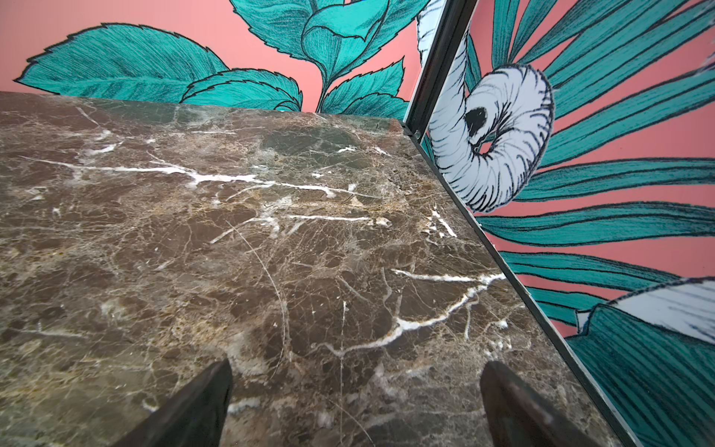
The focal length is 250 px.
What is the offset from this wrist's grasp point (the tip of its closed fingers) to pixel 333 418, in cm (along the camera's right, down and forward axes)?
(-1.1, 5.4, 5.4)

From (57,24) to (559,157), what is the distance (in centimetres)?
56.2

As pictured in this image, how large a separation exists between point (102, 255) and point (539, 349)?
0.34m

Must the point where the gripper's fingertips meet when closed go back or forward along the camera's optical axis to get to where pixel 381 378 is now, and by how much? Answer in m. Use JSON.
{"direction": "forward", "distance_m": 0.073}

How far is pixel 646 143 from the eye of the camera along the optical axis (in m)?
0.20

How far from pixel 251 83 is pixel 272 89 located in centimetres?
2.9

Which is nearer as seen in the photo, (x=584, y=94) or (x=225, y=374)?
(x=225, y=374)

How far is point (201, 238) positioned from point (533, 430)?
8.96 inches

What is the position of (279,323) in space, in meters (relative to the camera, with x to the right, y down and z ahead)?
(-0.053, 0.062, 0.177)

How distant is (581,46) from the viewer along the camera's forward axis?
23.7cm

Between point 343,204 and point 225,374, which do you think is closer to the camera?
point 225,374

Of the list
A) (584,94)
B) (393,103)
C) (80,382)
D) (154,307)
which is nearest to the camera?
(80,382)

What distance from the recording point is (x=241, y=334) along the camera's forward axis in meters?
0.17

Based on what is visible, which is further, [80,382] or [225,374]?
[80,382]

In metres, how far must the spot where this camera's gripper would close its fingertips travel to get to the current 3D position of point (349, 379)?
0.08

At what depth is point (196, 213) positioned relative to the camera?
0.22m

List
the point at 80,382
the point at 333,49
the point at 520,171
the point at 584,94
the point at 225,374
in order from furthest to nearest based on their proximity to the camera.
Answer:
the point at 333,49
the point at 520,171
the point at 584,94
the point at 80,382
the point at 225,374

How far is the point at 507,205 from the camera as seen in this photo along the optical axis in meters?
0.33

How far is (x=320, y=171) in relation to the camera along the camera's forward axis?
29.4cm

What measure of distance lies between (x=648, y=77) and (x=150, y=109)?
49.1 centimetres

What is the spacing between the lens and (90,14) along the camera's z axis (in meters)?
0.28

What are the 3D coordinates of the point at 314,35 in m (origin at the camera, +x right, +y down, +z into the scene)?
(-0.056, -0.255, 0.350)

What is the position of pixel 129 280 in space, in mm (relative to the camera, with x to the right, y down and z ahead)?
(-158, 33, 176)

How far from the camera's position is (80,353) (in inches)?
5.70

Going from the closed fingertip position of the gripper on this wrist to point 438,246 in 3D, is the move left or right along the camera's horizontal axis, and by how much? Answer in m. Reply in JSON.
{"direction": "right", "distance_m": 0.087}

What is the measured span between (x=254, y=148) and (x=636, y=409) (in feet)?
1.45

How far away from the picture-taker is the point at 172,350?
0.507ft
